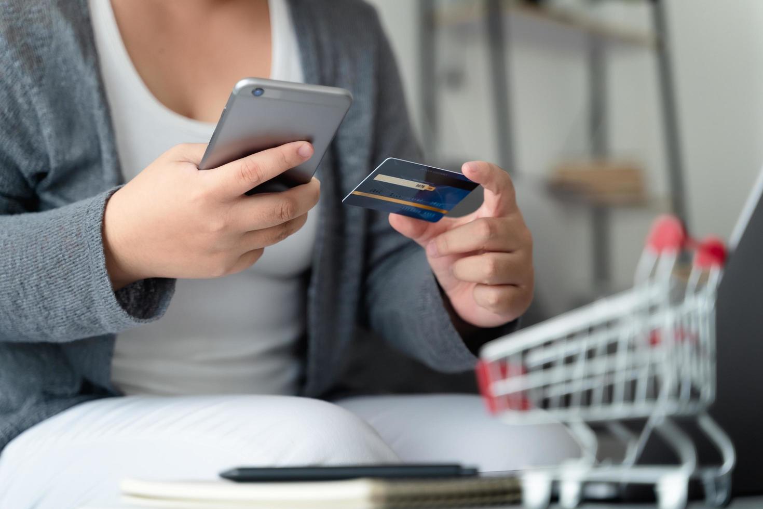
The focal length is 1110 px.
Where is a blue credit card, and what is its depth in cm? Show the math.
Pixel: (410, 189)
Edges: (342, 200), (473, 189)
Size in pixels = sqrt((473 - 342)^2 + (200 - 189)^2) = 131 px
Real size: about 8.1 cm
Distance from the camera = focal length * real size / size in pixels = 1110 * 8.1 / 131 = 68.6 cm
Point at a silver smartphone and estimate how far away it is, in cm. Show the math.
Pixel: (276, 125)
Edges: (209, 143), (349, 105)
Size in pixels = sqrt((349 - 209)^2 + (143 - 105)^2) = 145 px
Real size: about 8.6 cm
Distance from the camera = focal length * real size / size in pixels = 1110 * 8.6 / 145 = 65.8 cm
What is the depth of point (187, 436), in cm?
72.9
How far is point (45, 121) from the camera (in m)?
0.82
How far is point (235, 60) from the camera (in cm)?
94.5
